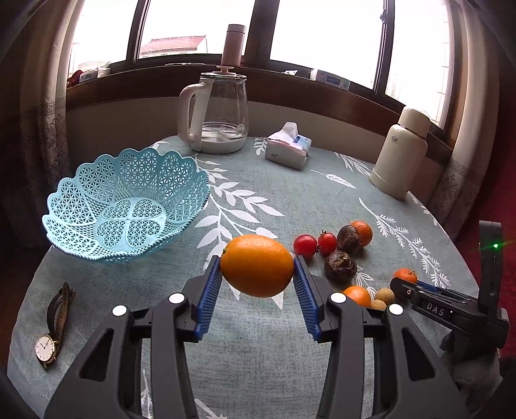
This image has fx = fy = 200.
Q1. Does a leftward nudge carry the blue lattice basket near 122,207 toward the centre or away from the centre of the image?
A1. Away from the centre

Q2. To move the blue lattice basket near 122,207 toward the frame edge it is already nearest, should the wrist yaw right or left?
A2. Right

